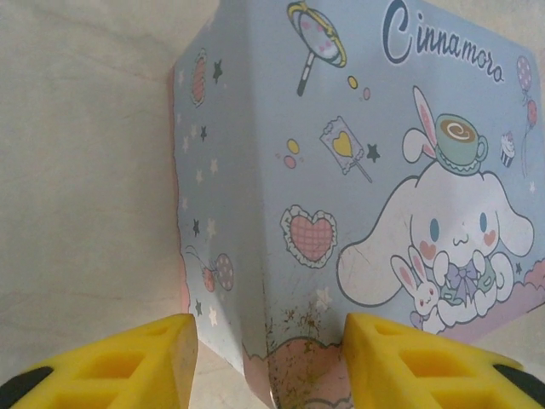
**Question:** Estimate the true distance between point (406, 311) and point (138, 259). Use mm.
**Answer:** In the real scene, point (406, 311) and point (138, 259) are separated by 101 millimeters, point to point.

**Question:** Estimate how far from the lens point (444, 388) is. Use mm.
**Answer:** Seen from the camera, point (444, 388) lies at a depth of 57 millimeters.

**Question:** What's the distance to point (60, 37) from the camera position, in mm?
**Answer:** The distance between the camera and point (60, 37) comes out to 123 millimeters.

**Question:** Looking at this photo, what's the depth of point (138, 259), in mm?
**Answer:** From where the picture was taken, point (138, 259) is about 134 millimeters away.

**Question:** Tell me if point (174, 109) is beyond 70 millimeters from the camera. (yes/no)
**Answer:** yes

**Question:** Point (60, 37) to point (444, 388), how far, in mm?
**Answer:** distance from point (60, 37) to point (444, 388) is roughly 157 millimeters

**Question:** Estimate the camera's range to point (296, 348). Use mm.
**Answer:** The distance from the camera to point (296, 348) is 81 millimeters.

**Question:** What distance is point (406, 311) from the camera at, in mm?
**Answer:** Point (406, 311) is at a depth of 106 millimeters.

